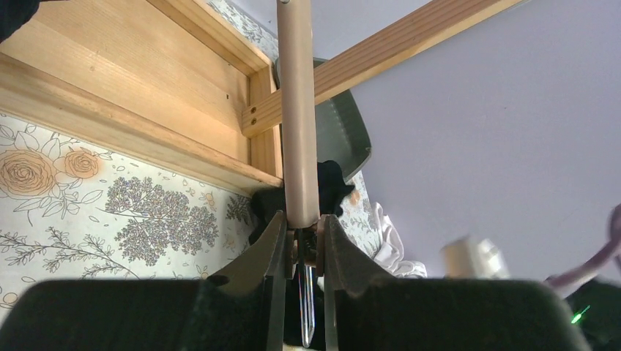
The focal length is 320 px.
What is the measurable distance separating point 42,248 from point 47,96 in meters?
0.114

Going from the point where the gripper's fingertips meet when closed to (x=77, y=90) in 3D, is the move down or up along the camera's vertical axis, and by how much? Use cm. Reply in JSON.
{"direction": "up", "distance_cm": 8.8}

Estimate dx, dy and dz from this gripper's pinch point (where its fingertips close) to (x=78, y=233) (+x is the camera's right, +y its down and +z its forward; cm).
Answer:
(-19.1, 2.6, 11.0)

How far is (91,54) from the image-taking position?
31.3 centimetres

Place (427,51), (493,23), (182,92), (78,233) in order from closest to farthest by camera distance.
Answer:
(78,233) < (182,92) < (493,23) < (427,51)

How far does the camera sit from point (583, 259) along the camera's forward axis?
0.668m

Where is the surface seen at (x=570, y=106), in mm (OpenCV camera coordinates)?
(582, -162, 700)

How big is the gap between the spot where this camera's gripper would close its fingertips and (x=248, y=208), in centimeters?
30.6

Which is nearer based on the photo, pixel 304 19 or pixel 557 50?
pixel 304 19

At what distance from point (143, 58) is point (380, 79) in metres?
0.725

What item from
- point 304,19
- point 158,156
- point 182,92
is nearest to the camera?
point 304,19

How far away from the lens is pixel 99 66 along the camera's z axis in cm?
31.5

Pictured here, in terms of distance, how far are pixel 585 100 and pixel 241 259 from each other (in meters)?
0.886

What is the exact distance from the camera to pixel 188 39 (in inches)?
17.27

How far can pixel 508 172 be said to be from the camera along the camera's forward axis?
2.468ft

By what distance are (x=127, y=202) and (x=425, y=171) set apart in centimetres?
73.7

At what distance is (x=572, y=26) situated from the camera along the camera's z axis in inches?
27.76

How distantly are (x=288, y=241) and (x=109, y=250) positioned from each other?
230mm

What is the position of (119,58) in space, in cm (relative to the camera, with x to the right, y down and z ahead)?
(-20.8, -13.0, 33.7)

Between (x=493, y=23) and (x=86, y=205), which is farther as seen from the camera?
(x=493, y=23)

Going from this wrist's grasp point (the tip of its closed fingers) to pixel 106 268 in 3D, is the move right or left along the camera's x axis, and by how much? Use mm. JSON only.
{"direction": "left", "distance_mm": 174}

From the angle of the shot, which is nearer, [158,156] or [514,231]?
[158,156]

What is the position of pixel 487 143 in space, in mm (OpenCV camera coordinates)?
(438, -86, 781)

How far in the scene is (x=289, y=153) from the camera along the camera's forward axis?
126 millimetres

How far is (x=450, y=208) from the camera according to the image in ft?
2.664

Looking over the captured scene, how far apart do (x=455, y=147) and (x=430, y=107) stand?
0.133m

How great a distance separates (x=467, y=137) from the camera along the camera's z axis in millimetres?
806
